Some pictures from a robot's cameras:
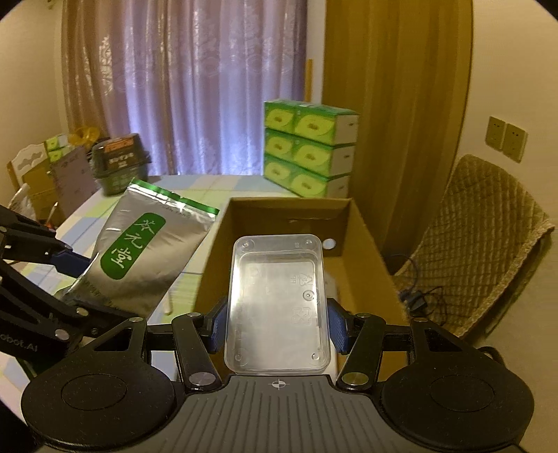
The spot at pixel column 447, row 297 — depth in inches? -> The camera is 25.5 inches from the spot at pixel column 447, row 297.
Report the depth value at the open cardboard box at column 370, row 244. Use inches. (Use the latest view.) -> The depth is 13.3 inches.
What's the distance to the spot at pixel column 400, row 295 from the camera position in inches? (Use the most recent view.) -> I'd say 27.5 inches.
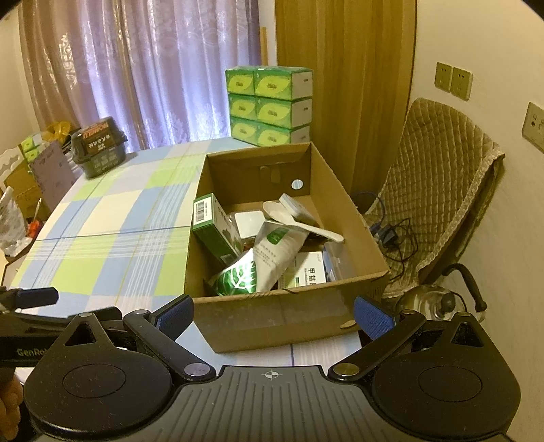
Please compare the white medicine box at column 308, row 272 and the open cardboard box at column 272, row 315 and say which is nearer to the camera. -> The open cardboard box is closer.
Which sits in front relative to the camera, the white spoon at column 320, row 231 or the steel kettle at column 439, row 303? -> The white spoon is nearer the lens.
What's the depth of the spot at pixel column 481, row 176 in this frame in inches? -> Roughly 17.0 inches.
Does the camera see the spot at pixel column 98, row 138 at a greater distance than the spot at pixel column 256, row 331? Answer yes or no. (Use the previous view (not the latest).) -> yes
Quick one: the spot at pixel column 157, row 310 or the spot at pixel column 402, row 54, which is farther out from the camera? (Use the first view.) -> I think the spot at pixel column 402, row 54.
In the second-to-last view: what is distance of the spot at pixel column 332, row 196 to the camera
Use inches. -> It's roughly 25.4 inches from the lens.
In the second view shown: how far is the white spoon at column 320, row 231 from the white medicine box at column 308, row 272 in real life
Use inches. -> 2.6 inches
